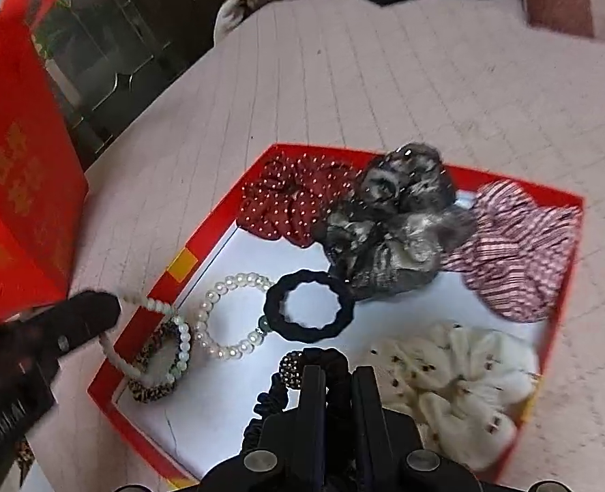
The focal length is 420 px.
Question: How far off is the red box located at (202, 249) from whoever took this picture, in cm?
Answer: Depth: 33.5 cm.

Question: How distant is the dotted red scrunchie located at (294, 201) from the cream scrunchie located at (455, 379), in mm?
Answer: It's about 175 mm.

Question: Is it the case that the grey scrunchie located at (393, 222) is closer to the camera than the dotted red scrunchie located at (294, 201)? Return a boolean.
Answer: True

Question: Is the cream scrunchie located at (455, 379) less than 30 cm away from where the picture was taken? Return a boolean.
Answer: True

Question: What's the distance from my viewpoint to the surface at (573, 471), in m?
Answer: Its depth is about 0.155 m.

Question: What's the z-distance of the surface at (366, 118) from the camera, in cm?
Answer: Close to 39.5 cm.

